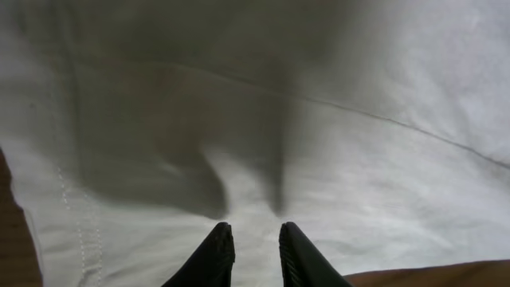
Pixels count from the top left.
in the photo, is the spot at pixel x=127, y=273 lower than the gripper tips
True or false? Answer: true
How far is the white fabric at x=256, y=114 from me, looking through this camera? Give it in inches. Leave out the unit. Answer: 3.4
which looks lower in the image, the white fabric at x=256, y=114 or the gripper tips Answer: the gripper tips
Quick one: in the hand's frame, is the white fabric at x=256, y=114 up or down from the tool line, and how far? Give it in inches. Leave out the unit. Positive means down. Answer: -1.7
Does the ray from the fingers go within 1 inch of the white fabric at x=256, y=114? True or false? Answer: false
